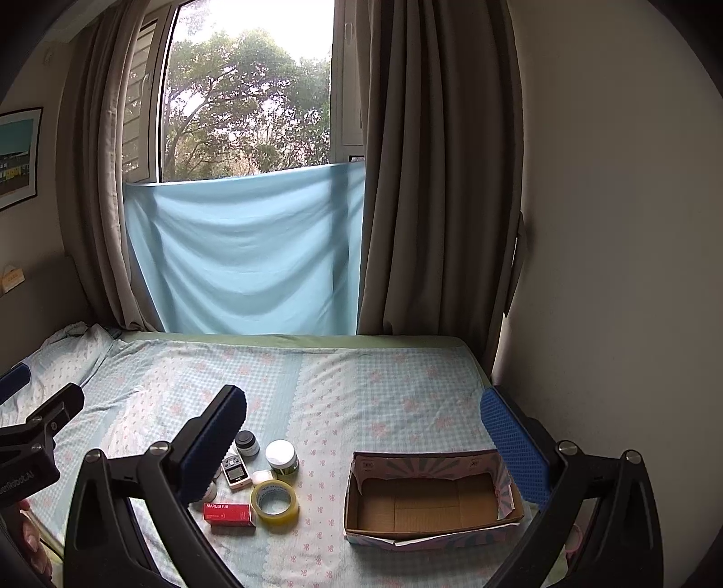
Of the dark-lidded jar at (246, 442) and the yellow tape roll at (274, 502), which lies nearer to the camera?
The yellow tape roll, I think.
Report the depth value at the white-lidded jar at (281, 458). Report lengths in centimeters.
About 51.7 cm from the camera.
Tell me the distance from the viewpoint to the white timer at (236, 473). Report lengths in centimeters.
Close to 49.7 cm.
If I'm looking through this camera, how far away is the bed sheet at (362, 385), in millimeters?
793 mm, roughly.
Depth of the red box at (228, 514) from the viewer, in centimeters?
Depth: 38.4 cm.
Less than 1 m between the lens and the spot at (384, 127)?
yes
